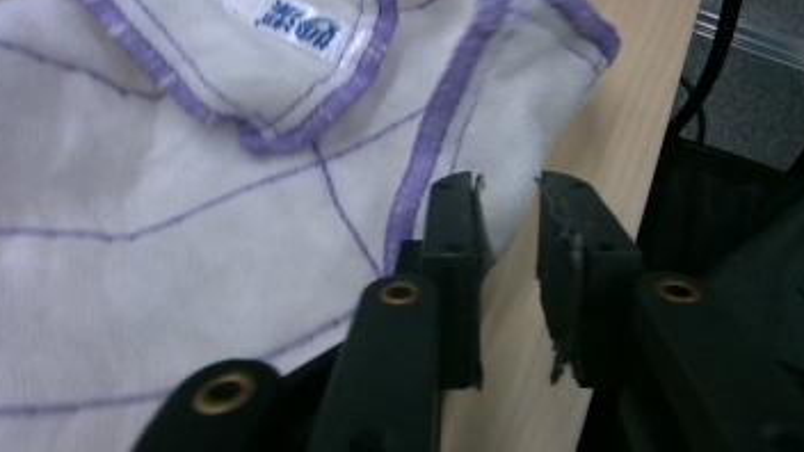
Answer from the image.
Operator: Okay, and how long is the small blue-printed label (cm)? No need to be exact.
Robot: 3 centimeters.
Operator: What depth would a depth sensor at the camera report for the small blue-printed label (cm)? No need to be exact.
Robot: 15 centimeters.
